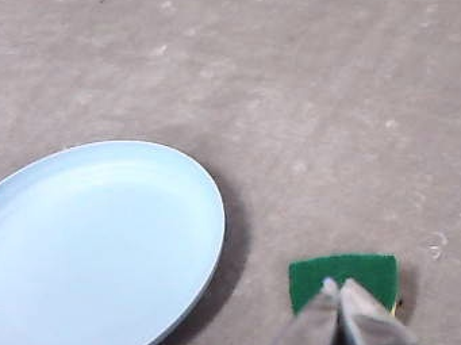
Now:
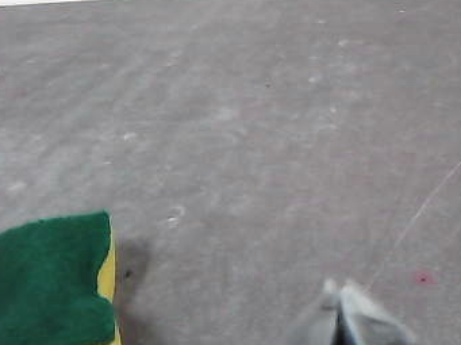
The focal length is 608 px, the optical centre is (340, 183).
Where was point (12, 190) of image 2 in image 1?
[295, 170]
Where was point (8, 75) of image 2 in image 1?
[274, 6]
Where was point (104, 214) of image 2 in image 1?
[393, 259]
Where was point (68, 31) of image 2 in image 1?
out of view
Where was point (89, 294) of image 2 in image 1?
out of view
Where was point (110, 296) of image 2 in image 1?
hidden
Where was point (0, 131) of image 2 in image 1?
[276, 88]
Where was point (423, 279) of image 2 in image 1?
out of view
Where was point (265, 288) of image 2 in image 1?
out of view
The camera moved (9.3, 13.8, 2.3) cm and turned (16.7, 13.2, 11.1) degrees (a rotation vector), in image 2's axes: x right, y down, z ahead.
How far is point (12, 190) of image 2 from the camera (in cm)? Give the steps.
In image 1: (295, 170)
Lens distortion: small
Corrected for the turn = (295, 170) rotated by (-16.7, -13.2, -11.1) degrees = (160, 379)
Disparity in y = 379 - 190 = 189 px
Pixels from centre = 379 - 183 = 196 px
Depth = (focal length × move down - pixels from centre × move ahead) / disparity = (608 × 13.8 - 196 × 2.3) / 189 = (8390.4 - 450.8) / 189 = 7939.6 / 189 = 42.0 cm
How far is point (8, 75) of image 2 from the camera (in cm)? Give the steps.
In image 1: (274, 6)
Lens distortion: small
Corrected for the turn = (274, 6) rotated by (-16.7, -13.2, -11.1) degrees = (114, 213)
Disparity in y = 213 - 75 = 138 px
Pixels from centre = 213 - 183 = 30 px
Depth = (focal length × move down - pixels from centre × move ahead) / disparity = (608 × 13.8 - 30 × 2.3) / 138 = (8390.4 - 69) / 138 = 8321.4 / 138 = 60.3 cm
